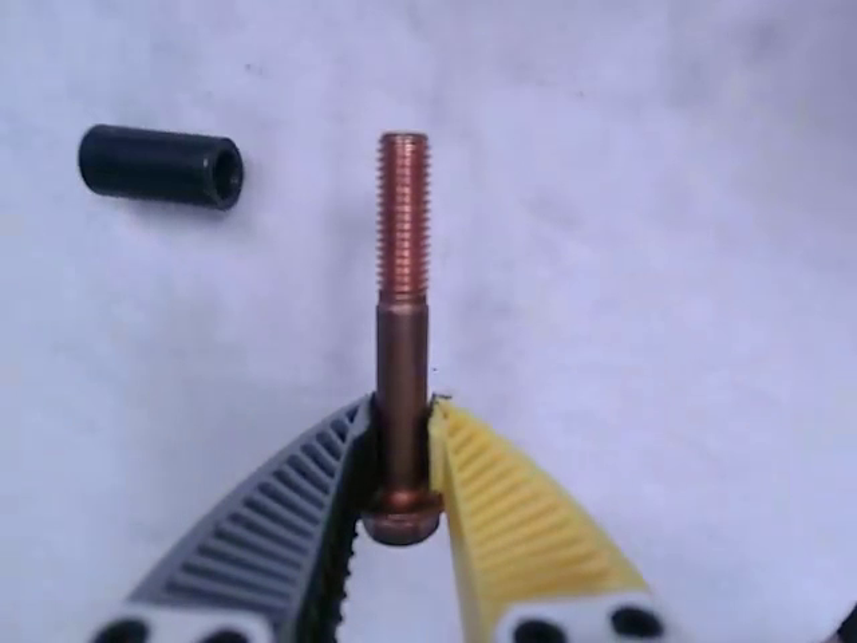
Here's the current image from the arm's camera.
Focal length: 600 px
what's the real distance the black sleeve at 161,166 to the copper bolt at 402,267
[a] 74 millimeters
[b] 169 millimeters
[c] 112 millimeters
[d] 256 millimeters
[a]
Does the black sleeve at 161,166 surpass 40 millimeters in width?
[a] No
[b] Yes
[a]
Need the farther of the black sleeve at 161,166 and the copper bolt at 402,267 from the camera.
[a] the black sleeve
[b] the copper bolt
[a]
